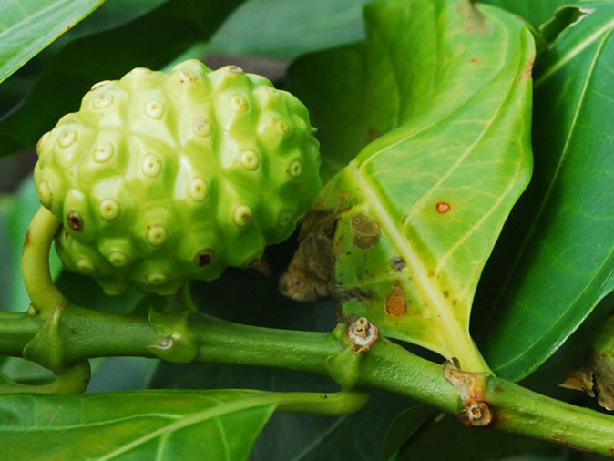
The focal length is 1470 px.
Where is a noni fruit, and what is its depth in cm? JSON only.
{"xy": [177, 175], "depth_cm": 33.3}
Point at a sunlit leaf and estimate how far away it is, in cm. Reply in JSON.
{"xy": [427, 165], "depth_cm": 38.0}
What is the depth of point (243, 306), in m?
0.449
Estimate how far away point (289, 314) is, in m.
0.444
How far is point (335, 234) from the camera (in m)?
0.384
